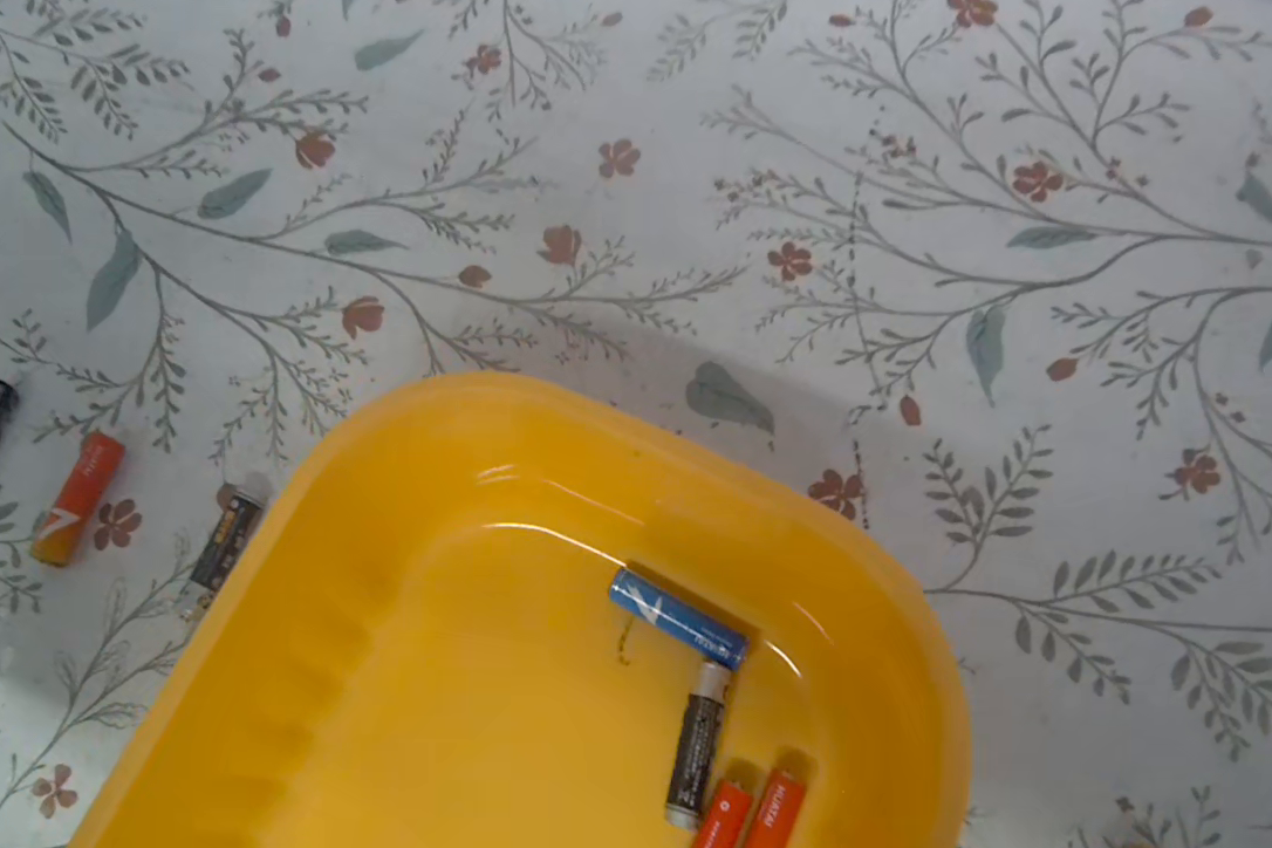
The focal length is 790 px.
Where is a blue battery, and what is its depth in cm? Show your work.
Position in the image: (677, 620)
Opposite edges: (613, 582), (744, 659)
Span in the image = √((744 - 613)² + (659 - 582)²) = 152 px
Real span ≈ 4.4 cm
Distance from the camera = focal length · real span / span in the image = 790 · 4.4 / 152 = 22.9 cm
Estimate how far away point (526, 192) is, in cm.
29.8
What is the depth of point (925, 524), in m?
0.247
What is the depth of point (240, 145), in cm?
31.4
